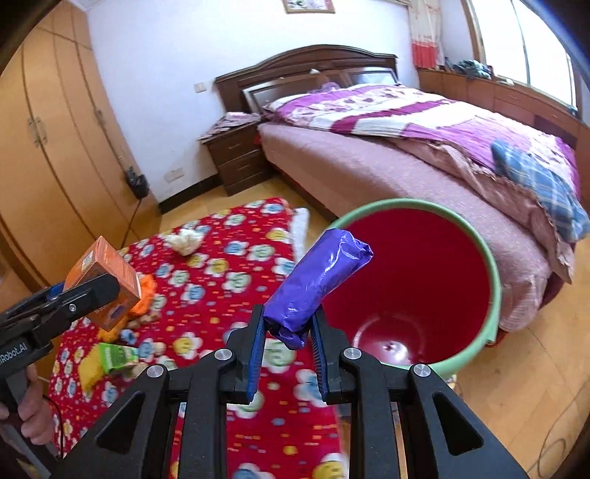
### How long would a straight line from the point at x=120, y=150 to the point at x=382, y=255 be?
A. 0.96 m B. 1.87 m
B. 1.87 m

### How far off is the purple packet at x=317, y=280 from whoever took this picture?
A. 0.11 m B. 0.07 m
A. 0.11 m

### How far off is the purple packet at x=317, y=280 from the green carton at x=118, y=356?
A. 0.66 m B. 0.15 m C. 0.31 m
C. 0.31 m

